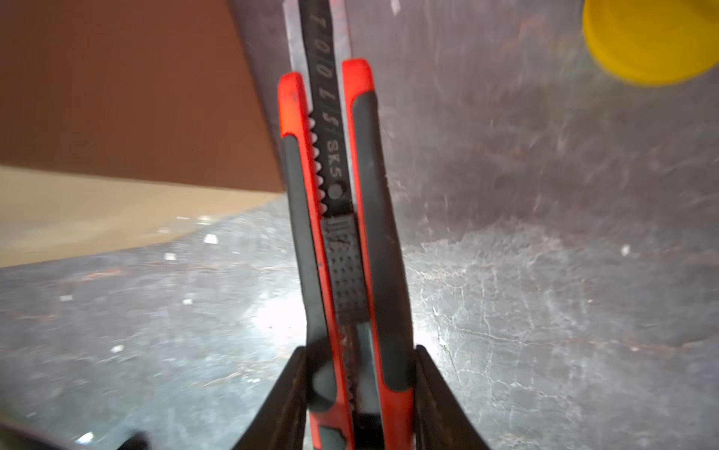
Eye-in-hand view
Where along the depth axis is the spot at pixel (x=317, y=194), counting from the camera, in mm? The spot at pixel (x=317, y=194) sits about 77 millimeters away.
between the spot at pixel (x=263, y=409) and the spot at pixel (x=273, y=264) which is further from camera The spot at pixel (x=273, y=264) sits farther back.
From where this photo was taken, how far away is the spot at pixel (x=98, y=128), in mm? It's about 96 millimeters away.
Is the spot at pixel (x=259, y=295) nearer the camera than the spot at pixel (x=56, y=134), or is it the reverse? I'd say the spot at pixel (x=56, y=134).
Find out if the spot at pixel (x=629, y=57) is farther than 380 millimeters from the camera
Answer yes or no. no
